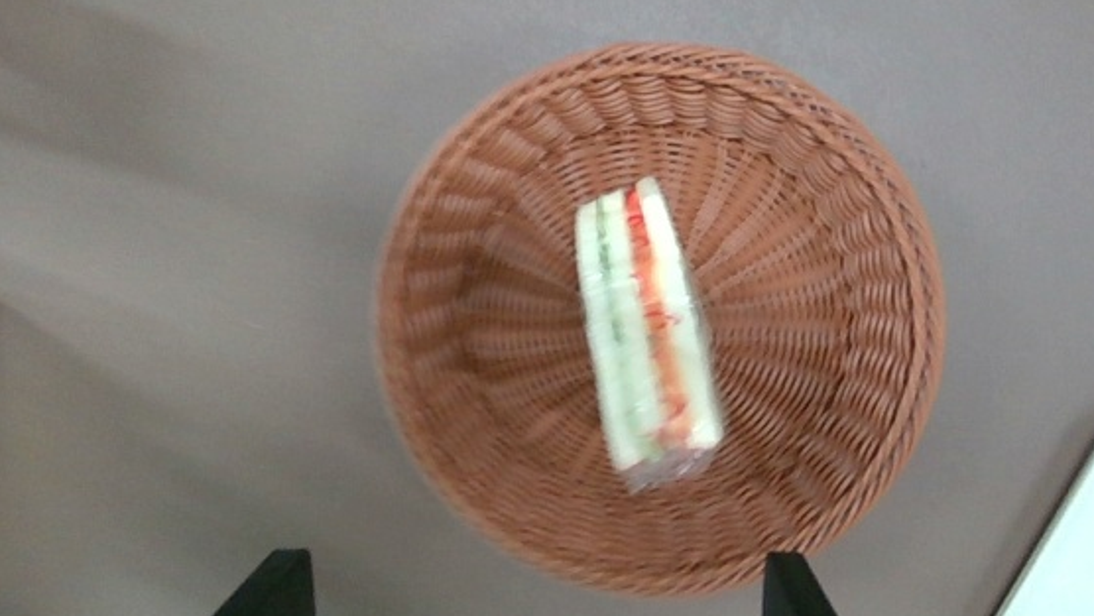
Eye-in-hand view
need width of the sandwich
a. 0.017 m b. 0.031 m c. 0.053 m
c
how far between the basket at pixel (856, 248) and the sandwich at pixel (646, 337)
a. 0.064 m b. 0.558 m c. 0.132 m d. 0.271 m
c
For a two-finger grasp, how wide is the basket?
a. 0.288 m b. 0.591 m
a
